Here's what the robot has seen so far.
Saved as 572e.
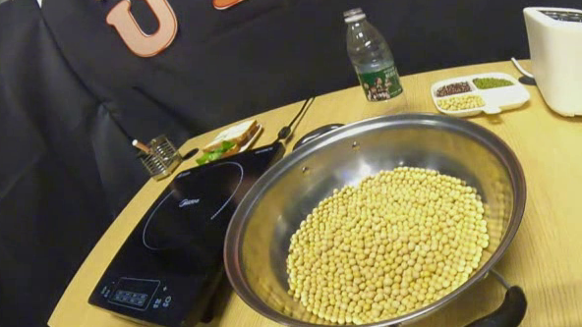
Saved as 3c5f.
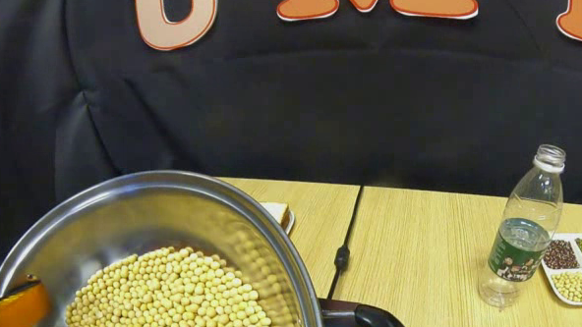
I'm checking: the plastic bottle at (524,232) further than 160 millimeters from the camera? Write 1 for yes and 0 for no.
1
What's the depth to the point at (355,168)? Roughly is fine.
655 millimeters.
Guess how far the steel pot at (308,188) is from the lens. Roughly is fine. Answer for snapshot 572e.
Depth: 331 millimeters.
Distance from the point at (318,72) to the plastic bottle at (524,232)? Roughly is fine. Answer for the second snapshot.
About 467 millimeters apart.
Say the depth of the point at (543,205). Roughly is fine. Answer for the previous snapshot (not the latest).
I'd say 210 millimeters.
